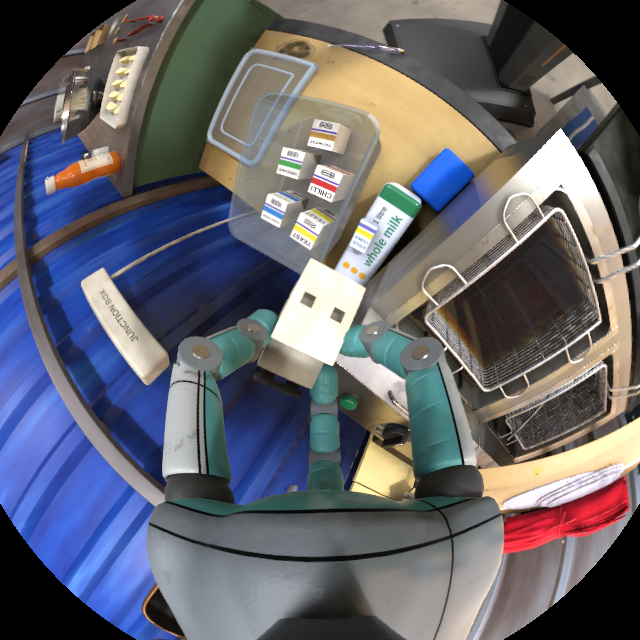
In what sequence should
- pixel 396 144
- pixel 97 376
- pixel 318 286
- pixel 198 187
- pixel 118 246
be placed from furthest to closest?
pixel 198 187
pixel 118 246
pixel 396 144
pixel 97 376
pixel 318 286

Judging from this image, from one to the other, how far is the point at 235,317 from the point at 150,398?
227 millimetres

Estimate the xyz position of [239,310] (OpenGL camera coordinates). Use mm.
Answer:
(-166, 20, -437)

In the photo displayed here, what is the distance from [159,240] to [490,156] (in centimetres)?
68.1

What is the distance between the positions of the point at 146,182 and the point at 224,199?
0.269m

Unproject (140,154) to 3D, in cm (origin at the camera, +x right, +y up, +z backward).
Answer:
(-44.7, 41.2, -31.0)

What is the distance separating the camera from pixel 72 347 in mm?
194

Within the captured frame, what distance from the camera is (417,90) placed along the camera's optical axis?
0.196m

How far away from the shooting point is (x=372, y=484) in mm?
346

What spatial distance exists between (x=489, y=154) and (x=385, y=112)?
7.32 inches

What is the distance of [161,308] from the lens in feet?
1.118

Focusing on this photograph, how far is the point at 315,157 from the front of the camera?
319 mm

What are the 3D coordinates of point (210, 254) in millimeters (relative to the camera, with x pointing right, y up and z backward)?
(-251, 150, -452)

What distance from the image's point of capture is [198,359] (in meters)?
0.070

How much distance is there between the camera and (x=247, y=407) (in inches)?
13.52

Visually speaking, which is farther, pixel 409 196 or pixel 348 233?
pixel 348 233

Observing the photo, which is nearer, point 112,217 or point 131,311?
point 131,311

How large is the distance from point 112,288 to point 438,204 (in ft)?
1.741

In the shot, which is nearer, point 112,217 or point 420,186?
point 420,186

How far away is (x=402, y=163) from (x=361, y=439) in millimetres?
524

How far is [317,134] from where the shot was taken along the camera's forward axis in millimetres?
266

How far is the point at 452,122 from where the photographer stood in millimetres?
209

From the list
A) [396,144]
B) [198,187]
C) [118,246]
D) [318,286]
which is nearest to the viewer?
[318,286]
